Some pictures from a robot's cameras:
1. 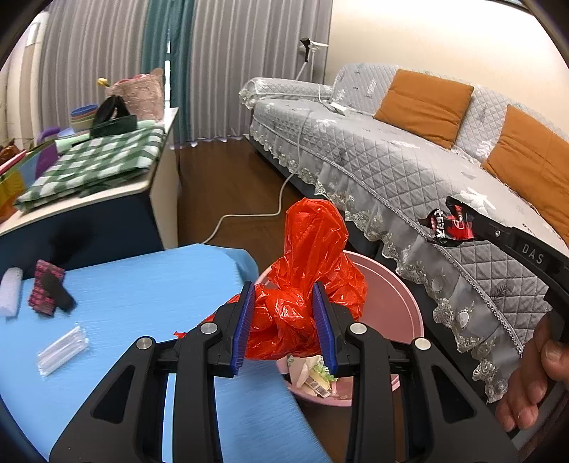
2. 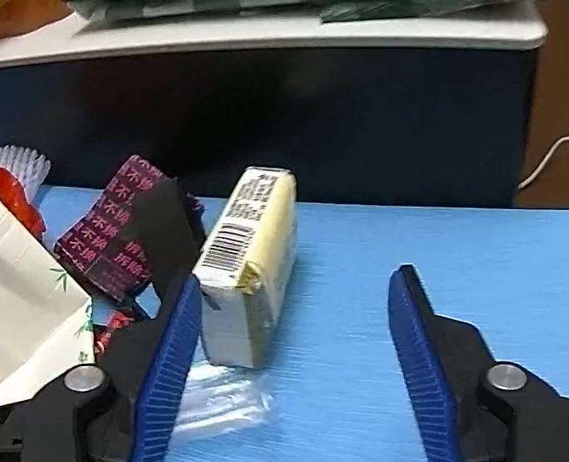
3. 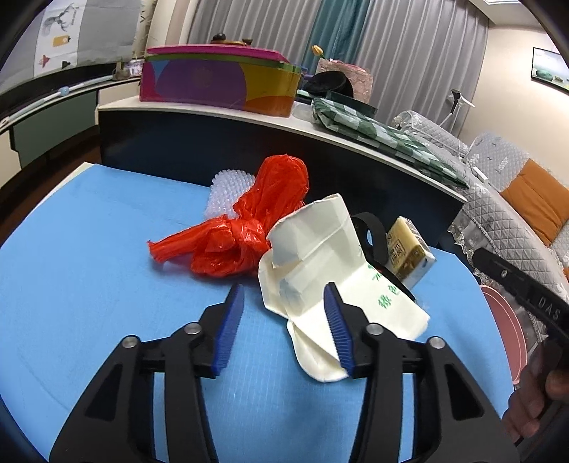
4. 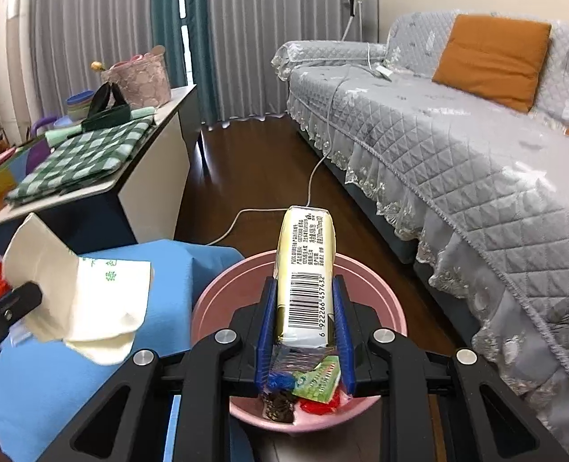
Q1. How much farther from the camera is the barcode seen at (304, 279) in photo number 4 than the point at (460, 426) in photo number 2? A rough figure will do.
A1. 40mm

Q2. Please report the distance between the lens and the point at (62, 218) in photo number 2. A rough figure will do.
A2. approx. 305mm

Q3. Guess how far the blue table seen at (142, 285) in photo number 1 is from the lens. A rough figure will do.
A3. approx. 223mm

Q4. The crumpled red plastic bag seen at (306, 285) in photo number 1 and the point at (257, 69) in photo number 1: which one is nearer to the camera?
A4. the crumpled red plastic bag seen at (306, 285) in photo number 1

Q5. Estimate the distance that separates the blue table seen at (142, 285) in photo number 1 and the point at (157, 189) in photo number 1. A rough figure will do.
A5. approx. 146mm

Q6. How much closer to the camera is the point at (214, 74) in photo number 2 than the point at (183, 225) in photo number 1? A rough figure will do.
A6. 569mm

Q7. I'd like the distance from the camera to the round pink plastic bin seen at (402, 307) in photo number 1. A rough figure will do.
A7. approx. 298mm

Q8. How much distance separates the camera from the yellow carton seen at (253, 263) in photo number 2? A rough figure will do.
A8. approx. 188mm

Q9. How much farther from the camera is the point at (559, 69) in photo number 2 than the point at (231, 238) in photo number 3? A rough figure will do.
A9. 767mm

